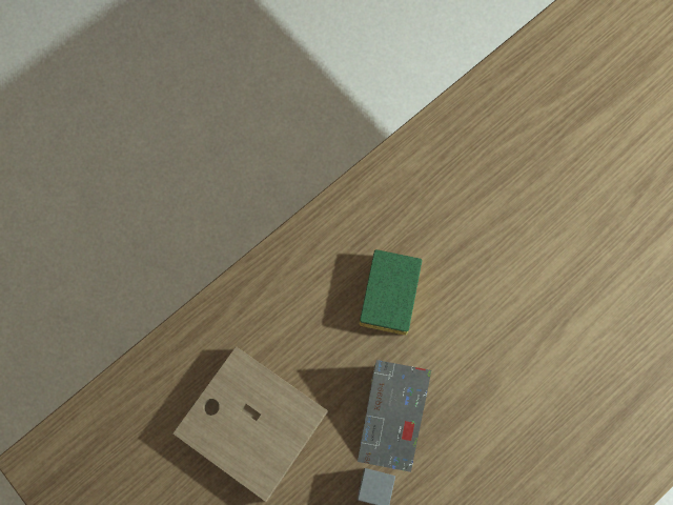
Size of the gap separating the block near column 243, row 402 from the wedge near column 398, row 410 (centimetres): 4.5
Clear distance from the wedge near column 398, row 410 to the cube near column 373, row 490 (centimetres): 0.6
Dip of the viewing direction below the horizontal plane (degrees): 75
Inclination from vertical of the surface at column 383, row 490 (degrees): 90
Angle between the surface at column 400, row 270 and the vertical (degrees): 90
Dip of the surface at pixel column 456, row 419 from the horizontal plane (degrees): 0
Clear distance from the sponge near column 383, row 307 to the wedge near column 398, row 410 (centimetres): 4.4
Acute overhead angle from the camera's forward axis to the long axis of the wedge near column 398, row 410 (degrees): 11
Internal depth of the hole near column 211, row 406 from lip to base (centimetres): 1.3
